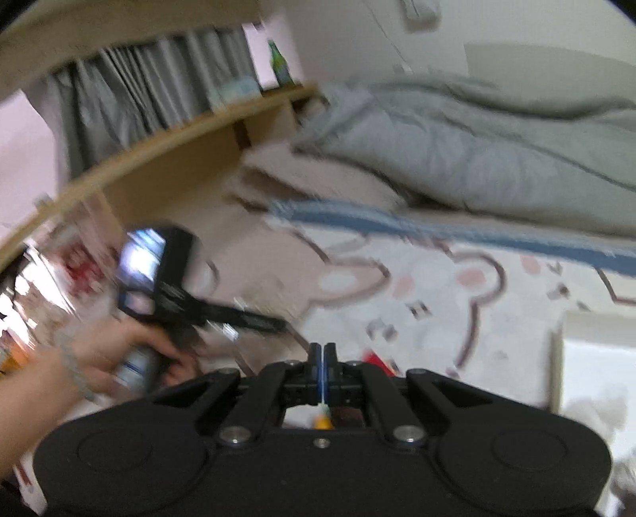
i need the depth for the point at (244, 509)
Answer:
4 cm
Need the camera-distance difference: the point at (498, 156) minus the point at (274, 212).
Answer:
-19 cm
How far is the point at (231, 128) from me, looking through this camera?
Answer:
103 cm
